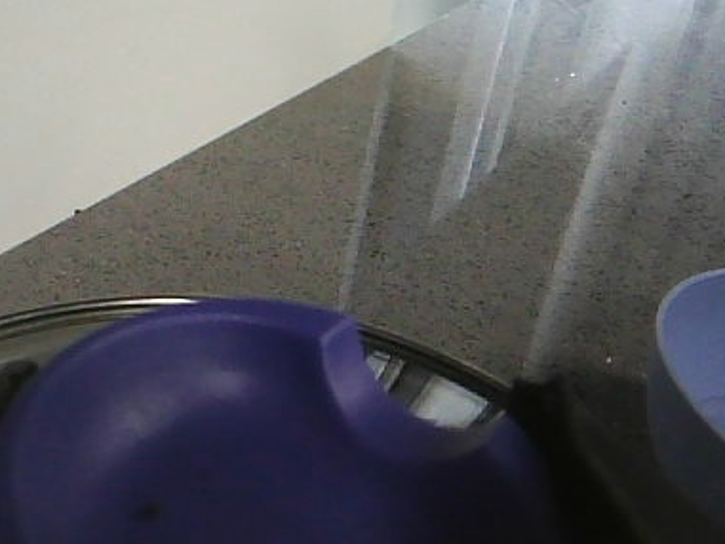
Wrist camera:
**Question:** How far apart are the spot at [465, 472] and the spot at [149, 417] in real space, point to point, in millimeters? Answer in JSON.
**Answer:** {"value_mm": 36}

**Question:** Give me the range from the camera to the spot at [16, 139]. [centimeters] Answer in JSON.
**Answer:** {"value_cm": 41.0}

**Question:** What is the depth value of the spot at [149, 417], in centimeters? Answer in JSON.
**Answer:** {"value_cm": 11.0}

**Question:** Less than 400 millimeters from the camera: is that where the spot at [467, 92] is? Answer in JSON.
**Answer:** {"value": false}

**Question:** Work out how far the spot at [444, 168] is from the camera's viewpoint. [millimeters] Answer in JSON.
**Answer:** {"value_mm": 586}

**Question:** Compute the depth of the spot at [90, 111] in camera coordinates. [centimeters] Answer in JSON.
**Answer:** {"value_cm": 44.8}

